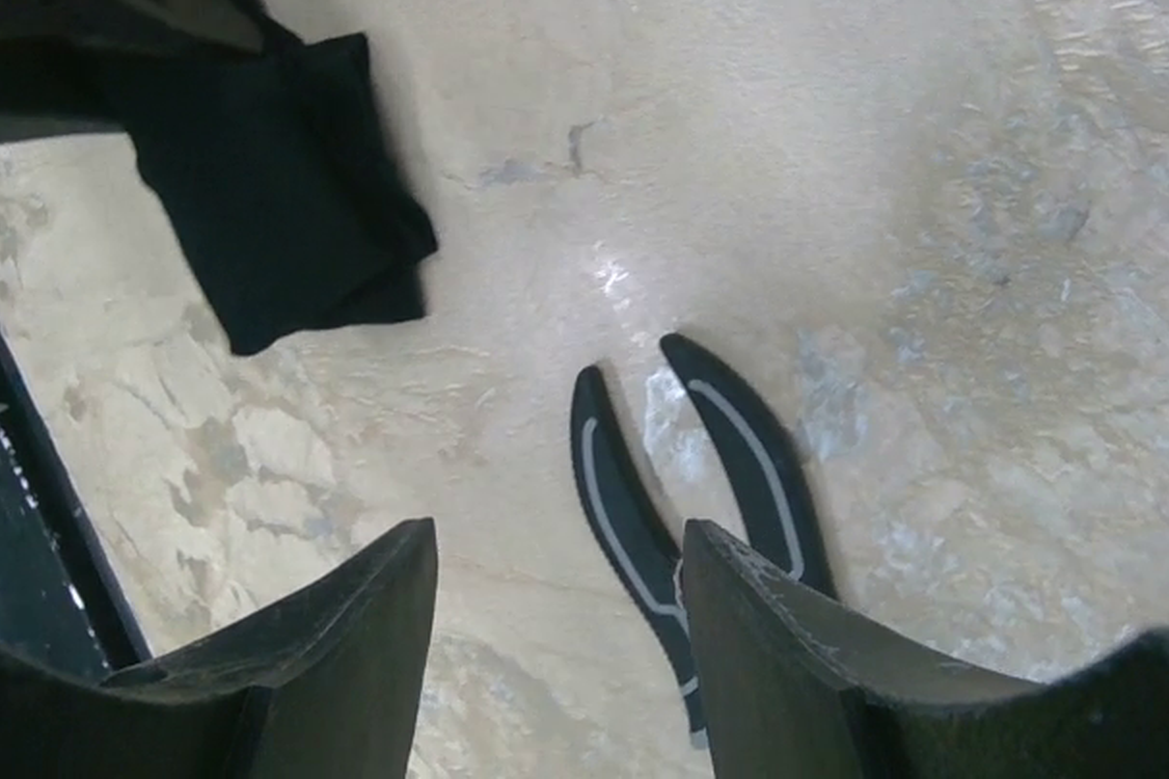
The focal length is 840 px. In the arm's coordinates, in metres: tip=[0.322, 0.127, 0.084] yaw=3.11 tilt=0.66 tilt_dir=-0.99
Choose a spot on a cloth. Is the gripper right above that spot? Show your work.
Cloth: at (265, 161)
Where the gripper would land: (678, 407)
Offset right in the picture ≈ -0.103 m
Offset up in the picture ≈ 0.063 m
Picture right, in the arm's axes = (cos(yaw), sin(yaw)) = (cos(3.11), sin(3.11)) = (-1.000, 0.032)
Picture up, in the arm's axes = (-sin(yaw), cos(yaw)) = (-0.032, -1.000)
Move = offset right × picture right + offset up × picture up = -0.103 × (-1.000, 0.032) + 0.063 × (-0.032, -1.000) = (0.101, -0.066) m
Target = tip + move = (0.322, 0.127) + (0.101, -0.066) = (0.423, 0.061) m
Distance to move = √(0.101² + (-0.066)²) = 0.121 m
Lined up (within 0.02 m)? 0.121 ≥ 0.02, so no
